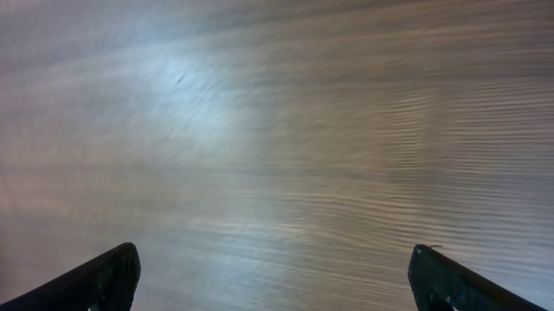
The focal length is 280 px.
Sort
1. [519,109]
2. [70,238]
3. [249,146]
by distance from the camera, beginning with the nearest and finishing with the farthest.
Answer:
[519,109] → [249,146] → [70,238]

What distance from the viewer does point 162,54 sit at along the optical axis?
0.696 ft

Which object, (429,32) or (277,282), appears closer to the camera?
(429,32)

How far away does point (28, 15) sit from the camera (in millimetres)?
251

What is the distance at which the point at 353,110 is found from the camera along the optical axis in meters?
0.17

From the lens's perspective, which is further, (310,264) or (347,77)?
(310,264)

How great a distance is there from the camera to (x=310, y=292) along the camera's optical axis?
214 mm

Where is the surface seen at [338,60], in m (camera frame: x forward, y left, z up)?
(0.170, -0.039, 0.057)

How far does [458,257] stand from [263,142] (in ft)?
0.47

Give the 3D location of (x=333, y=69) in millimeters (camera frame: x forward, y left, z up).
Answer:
(172, -36, 52)

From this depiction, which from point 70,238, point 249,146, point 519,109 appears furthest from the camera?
point 70,238

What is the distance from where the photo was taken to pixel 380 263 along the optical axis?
0.19m

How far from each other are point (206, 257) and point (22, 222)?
25.9 centimetres

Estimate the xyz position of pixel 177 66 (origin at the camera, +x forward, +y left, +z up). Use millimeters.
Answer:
(210, 73, 66)

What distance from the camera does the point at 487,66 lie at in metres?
0.14

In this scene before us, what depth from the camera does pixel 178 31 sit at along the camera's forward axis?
0.20 meters

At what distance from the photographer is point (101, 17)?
224 millimetres

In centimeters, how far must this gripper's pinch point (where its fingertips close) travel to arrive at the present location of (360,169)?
10.4

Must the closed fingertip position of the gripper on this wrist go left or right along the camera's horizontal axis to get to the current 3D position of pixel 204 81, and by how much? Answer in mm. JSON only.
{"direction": "left", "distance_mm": 51}

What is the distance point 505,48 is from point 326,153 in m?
0.11

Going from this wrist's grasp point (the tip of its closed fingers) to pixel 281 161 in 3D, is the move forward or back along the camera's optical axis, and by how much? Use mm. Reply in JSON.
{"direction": "forward", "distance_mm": 103}

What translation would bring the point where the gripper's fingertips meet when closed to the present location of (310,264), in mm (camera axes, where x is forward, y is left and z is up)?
(114, -27, -47)

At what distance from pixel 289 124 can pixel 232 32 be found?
73 millimetres

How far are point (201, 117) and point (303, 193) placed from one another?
9.5 centimetres

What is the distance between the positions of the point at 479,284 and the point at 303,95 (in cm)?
13.8

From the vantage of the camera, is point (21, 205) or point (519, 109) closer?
point (519, 109)

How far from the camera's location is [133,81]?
227 millimetres
